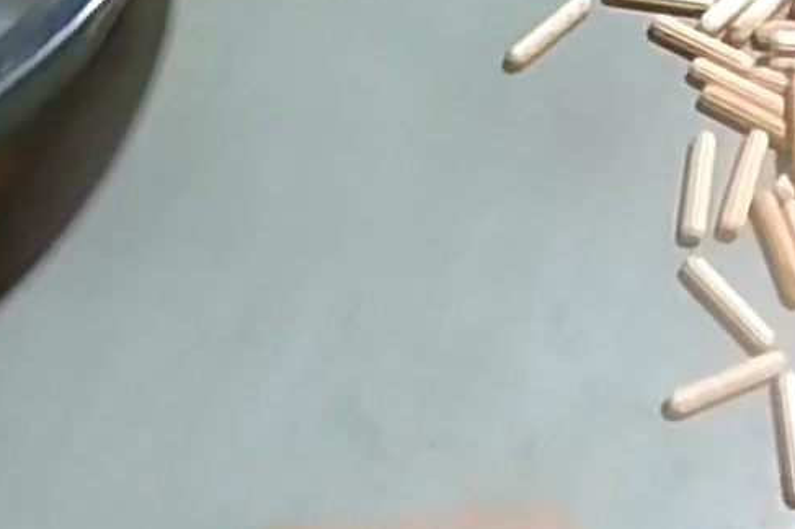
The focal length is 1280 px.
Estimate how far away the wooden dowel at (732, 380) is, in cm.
29.6
